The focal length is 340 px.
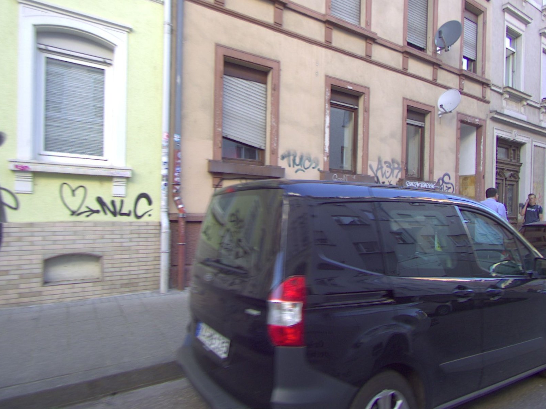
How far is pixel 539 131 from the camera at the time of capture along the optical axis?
12.8 meters

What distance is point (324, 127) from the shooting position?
284 inches

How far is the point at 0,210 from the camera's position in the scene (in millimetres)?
4181

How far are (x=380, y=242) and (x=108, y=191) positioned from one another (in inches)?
167

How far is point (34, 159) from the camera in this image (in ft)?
14.2

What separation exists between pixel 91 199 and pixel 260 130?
127 inches

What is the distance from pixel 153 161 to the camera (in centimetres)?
529

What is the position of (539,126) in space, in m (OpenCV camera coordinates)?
(9.60, -2.69, 12.49)

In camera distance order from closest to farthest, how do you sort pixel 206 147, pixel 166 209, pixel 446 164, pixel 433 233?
pixel 433 233 → pixel 166 209 → pixel 206 147 → pixel 446 164

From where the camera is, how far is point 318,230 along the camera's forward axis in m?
1.89

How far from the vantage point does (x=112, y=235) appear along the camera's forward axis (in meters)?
4.85

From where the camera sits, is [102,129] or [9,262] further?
[102,129]

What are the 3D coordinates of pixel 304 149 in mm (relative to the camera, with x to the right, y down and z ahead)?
(634, -1074, 6893)

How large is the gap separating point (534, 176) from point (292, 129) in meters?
11.0

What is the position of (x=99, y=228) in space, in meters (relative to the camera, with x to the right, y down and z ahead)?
(-2.53, 0.33, 4.79)

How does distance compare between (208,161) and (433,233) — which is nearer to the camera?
(433,233)

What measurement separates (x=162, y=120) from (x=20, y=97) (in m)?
1.82

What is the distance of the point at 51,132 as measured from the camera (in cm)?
477

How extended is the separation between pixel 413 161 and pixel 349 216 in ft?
27.4

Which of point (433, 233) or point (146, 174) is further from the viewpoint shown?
point (146, 174)

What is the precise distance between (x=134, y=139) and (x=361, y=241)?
14.0 ft

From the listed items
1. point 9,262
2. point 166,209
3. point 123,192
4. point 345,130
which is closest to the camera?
point 9,262

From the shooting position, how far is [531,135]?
12544mm
